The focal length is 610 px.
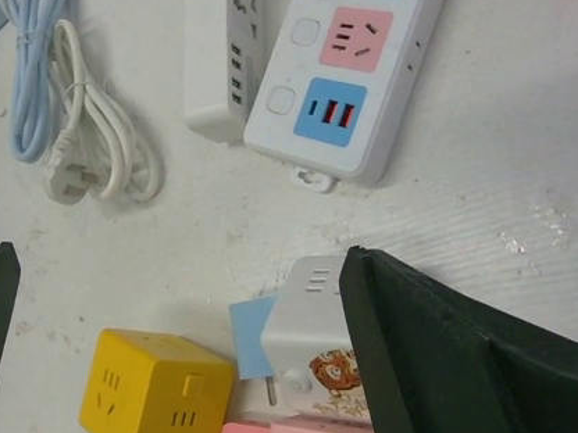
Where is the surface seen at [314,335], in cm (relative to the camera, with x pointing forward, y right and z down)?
(27.0, 1.0, 5.1)

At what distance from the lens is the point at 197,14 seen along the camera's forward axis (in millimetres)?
360

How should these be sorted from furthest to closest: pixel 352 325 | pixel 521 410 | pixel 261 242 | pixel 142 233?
pixel 142 233
pixel 261 242
pixel 352 325
pixel 521 410

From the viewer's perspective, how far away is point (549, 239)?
30.7 centimetres

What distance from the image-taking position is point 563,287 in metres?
0.302

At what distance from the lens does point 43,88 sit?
1.433ft

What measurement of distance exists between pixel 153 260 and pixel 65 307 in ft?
0.293

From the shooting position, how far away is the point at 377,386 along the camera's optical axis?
5.09 inches

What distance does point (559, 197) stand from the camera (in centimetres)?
30.7

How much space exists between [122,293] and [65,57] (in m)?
0.196

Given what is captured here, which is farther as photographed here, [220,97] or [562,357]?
[220,97]

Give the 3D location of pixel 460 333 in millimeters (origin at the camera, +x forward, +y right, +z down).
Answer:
(95, 24, 17)

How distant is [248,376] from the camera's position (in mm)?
336

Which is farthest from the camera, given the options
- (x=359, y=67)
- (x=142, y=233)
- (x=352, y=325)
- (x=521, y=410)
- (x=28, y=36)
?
(x=28, y=36)

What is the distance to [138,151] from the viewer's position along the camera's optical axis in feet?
1.395

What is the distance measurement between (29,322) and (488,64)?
14.47 inches

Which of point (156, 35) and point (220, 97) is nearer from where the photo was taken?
point (220, 97)

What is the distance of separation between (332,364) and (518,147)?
5.67 inches

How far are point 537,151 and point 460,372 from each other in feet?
0.809

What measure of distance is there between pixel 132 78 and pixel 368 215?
214 mm

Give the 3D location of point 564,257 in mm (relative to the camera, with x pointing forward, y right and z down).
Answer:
(303, 125, 18)

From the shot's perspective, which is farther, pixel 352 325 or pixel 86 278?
pixel 86 278

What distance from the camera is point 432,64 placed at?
34.2 centimetres
